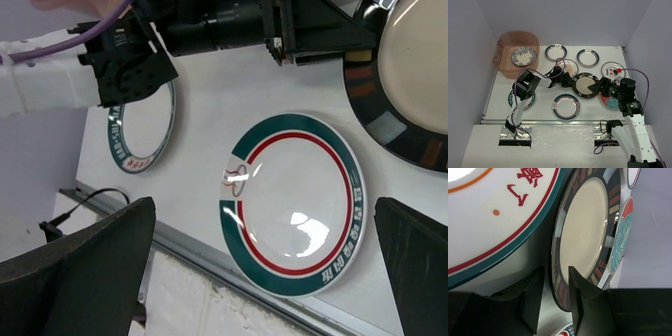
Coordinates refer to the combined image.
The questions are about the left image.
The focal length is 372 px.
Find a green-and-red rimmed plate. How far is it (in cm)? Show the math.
Pixel: (292, 193)
Edge pixels: (292, 114), (292, 296)
Span in the image = 296 - 114 = 182 px
Actual span ~ 19.2 cm
Distance = focal length * actual span / span in the image = 372 * 19.2 / 182 = 39.2 cm
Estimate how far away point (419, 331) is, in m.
0.107
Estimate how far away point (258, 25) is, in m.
0.329
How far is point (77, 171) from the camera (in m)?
0.780
